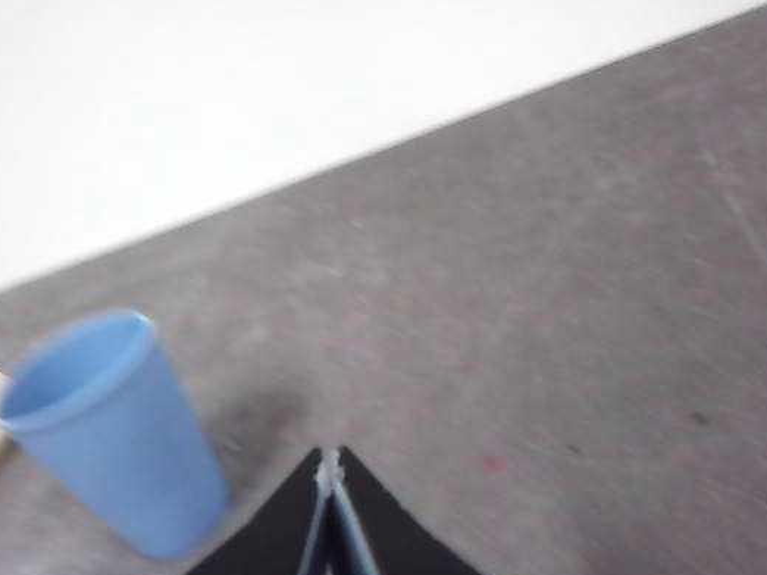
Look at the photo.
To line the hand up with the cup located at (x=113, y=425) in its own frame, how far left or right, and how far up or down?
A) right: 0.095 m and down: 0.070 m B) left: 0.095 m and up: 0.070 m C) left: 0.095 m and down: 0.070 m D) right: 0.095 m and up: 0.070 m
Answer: C) left: 0.095 m and down: 0.070 m
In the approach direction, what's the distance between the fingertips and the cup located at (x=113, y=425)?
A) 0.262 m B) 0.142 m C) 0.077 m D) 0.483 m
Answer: B) 0.142 m
